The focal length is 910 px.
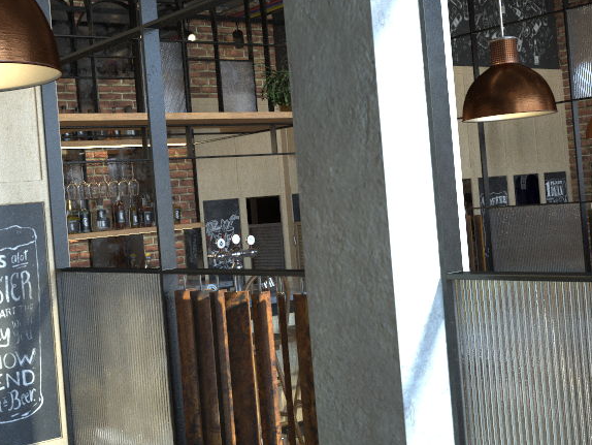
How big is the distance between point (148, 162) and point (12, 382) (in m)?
4.66

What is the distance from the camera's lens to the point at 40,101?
2878mm

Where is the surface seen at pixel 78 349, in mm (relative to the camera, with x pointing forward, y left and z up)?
(2837, 687, -405)

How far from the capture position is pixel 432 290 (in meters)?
1.72

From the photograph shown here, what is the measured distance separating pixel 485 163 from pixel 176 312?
4.73 metres

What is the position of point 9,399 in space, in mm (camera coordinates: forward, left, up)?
(2783, 897, -558)

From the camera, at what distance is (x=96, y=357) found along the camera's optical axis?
9.04 ft

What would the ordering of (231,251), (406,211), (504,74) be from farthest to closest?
(231,251) → (504,74) → (406,211)

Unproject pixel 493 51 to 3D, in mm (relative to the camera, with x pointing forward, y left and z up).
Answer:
(3821, -788, 695)

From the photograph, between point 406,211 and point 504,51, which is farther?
point 504,51

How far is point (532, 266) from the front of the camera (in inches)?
258

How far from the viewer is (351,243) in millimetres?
1724

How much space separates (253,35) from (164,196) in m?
5.94

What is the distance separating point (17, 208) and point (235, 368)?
1.03 metres

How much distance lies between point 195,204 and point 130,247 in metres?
0.74

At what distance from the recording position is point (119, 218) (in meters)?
7.01

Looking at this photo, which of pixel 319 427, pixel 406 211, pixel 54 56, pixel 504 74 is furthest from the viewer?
pixel 504 74

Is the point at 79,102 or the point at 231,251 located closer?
the point at 231,251

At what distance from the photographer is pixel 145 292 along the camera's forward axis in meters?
2.52

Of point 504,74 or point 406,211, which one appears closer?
point 406,211

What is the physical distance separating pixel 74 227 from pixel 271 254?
2.09 meters

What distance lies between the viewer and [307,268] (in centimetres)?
181

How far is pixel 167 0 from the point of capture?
742 cm
